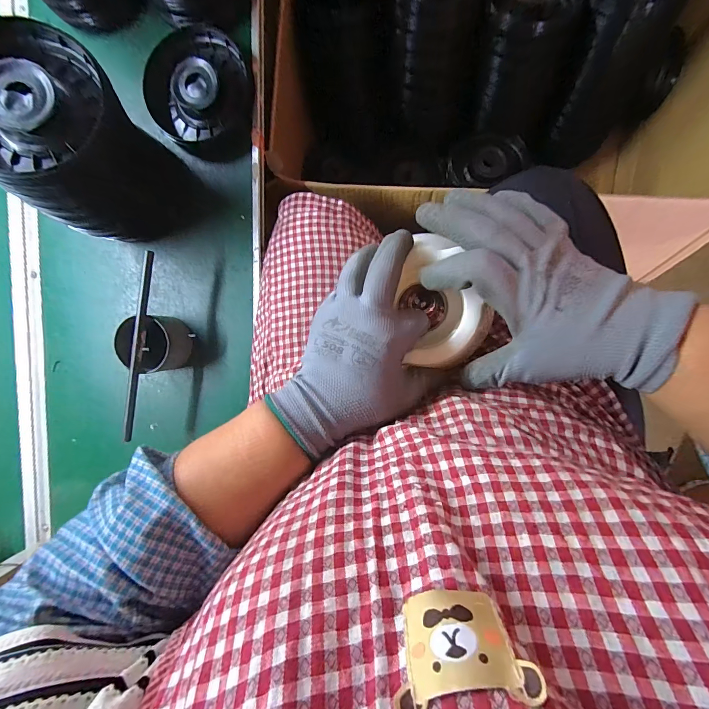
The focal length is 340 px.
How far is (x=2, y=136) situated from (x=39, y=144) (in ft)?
0.092

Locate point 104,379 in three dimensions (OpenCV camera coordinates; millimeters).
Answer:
(-361, 36, 492)

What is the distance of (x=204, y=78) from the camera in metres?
0.425

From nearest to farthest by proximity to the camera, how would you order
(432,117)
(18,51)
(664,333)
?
(664,333) < (18,51) < (432,117)

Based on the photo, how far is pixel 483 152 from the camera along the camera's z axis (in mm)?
626

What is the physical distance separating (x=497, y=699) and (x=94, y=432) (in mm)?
568

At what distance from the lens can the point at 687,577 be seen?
0.423ft

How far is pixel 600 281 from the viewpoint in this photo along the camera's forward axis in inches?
8.24

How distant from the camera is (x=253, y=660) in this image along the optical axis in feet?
0.425

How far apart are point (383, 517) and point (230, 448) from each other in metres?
0.112

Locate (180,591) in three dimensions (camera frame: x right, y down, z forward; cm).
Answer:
(-10.4, 14.2, 20.4)

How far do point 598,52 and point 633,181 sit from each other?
0.279 metres

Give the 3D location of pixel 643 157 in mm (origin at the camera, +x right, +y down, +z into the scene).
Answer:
(583, -397, 688)

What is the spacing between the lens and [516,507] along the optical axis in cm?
16.5

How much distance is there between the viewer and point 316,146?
0.655 m

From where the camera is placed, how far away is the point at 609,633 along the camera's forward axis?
0.125 metres

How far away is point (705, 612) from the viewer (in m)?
0.122

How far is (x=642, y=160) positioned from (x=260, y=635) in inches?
38.33

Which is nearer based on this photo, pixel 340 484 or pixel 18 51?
pixel 340 484

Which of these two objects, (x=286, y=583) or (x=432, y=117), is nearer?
(x=286, y=583)

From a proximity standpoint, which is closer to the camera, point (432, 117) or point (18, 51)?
point (18, 51)

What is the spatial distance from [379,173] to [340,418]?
1.992 feet

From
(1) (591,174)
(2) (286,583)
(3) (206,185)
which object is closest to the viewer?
(2) (286,583)
